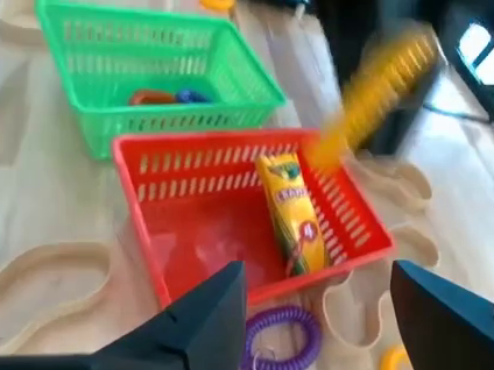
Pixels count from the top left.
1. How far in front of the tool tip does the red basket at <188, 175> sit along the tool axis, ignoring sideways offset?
150 mm
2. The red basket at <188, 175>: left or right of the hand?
left
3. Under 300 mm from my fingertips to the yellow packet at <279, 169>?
yes
